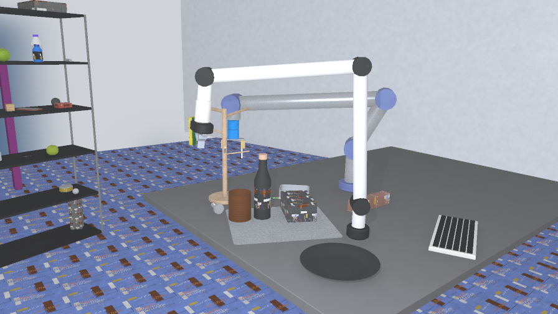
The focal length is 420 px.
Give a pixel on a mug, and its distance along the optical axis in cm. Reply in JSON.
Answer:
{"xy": [240, 205], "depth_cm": 143.7}

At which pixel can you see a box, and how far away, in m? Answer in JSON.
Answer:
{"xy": [298, 206], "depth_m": 1.452}

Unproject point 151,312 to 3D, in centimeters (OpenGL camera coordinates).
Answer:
(-64.1, -78.2, -211.1)

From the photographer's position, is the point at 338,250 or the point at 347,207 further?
the point at 347,207

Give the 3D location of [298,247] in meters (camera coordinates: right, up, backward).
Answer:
(0.060, -0.275, -1.274)

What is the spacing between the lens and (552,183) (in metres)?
2.01

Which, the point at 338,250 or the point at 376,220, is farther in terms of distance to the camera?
the point at 376,220

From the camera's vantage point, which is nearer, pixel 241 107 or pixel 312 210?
pixel 312 210

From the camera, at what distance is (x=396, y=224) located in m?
1.47

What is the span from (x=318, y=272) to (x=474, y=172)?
1.43 m

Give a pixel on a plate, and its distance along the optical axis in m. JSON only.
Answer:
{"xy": [340, 261], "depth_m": 1.182}

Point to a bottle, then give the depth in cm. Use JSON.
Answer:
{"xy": [262, 190], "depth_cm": 145.4}

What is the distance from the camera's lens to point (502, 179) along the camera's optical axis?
81.17 inches

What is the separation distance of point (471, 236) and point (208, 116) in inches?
36.00

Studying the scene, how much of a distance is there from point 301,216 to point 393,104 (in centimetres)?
61.7

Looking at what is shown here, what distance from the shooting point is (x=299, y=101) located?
178.2 centimetres

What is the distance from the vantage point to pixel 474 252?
1.24 meters

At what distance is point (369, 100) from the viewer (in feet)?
5.66

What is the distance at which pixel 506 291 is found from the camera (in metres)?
2.37

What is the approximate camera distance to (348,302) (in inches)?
39.18

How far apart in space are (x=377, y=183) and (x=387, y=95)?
1.468ft
